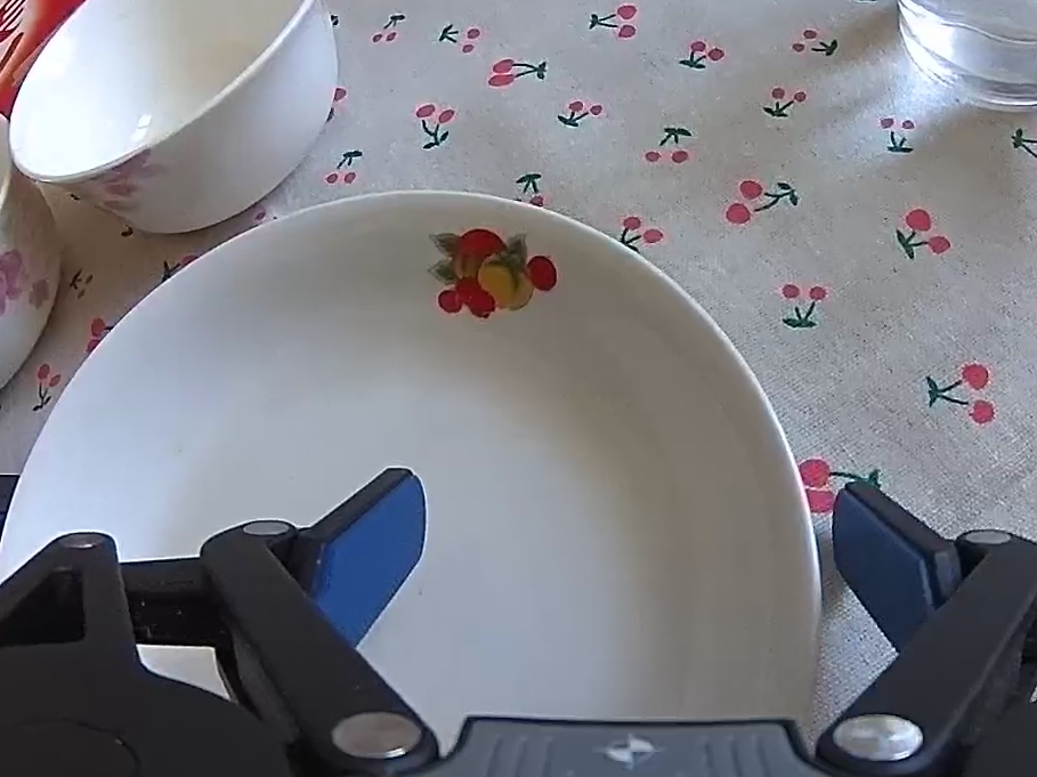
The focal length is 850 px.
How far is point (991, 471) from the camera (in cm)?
16.6
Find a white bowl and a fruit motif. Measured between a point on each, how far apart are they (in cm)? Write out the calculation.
White bowl: at (186, 89), depth ≈ 26.3 cm
Fruit motif: at (484, 269), depth ≈ 18.7 cm
Difference in the image plane ≈ 14.0 cm
Depth difference = 26.3 − 18.7 = 7.6 cm
Distance = √(difference in the image plane² + depth difference²) = √(14.0² + 7.6²) = 15.9 cm
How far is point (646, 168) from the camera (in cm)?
22.4
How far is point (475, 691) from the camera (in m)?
0.16
